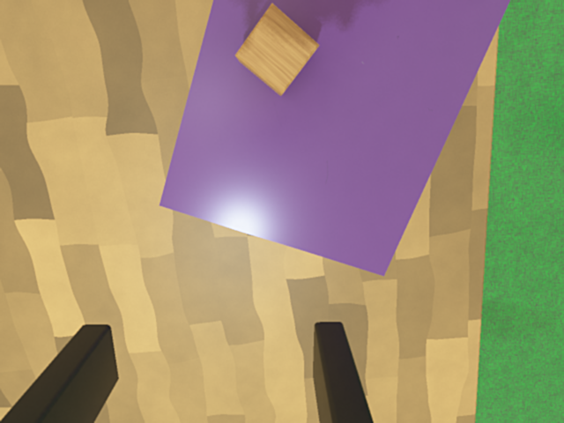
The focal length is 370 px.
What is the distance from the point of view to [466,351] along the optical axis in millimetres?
372

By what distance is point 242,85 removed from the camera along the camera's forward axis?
0.968 feet

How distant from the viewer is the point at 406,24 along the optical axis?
0.286 m

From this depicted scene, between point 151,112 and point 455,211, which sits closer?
point 151,112

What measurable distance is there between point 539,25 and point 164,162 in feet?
3.966

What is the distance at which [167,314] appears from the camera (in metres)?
0.351

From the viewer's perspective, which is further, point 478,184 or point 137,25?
point 478,184

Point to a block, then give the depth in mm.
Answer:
[276, 49], 250 mm

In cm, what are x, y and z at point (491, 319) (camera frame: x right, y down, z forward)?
(74.5, 38.5, 130.1)

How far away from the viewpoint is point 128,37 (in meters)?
0.284

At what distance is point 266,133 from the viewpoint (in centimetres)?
30.6

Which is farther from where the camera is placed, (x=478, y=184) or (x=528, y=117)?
(x=528, y=117)

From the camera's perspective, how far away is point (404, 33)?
28.7 centimetres

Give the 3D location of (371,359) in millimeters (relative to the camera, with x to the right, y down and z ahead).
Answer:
(91, 151, 372)

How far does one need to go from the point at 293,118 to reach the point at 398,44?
0.331 ft

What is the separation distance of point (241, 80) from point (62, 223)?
202 millimetres

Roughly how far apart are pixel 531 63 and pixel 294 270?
1130 mm

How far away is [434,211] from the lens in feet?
1.083
